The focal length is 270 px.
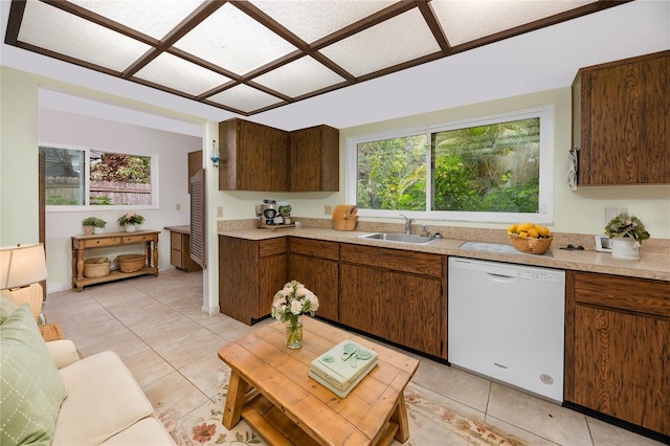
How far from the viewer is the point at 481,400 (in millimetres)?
1842

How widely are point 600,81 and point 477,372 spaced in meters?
2.18

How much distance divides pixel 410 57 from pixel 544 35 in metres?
0.78

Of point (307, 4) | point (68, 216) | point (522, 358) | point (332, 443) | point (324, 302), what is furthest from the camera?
point (68, 216)

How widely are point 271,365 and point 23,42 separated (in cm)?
254

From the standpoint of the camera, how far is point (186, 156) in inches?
209

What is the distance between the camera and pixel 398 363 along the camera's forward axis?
1453 mm

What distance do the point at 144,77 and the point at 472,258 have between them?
2976 millimetres

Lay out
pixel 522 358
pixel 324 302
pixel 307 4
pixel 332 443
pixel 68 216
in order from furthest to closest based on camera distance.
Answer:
pixel 68 216, pixel 324 302, pixel 522 358, pixel 307 4, pixel 332 443

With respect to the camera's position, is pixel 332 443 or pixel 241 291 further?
pixel 241 291

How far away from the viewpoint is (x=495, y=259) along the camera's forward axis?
192 centimetres

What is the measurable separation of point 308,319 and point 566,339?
1.66m

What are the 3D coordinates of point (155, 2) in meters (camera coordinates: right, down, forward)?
(-0.93, -1.15, 1.43)

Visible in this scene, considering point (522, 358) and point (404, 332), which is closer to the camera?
point (522, 358)

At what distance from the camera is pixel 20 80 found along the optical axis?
7.11 ft

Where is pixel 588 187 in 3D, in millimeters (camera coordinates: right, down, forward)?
(1945, -269, 2098)

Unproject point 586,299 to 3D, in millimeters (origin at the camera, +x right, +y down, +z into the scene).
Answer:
(1518, 464, 1650)

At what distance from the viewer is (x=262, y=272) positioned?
2865mm

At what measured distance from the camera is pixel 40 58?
1.96 metres

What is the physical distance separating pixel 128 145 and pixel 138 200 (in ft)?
3.08

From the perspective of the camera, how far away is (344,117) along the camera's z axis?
323 centimetres

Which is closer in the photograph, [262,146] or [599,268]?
[599,268]

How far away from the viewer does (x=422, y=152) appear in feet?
9.76
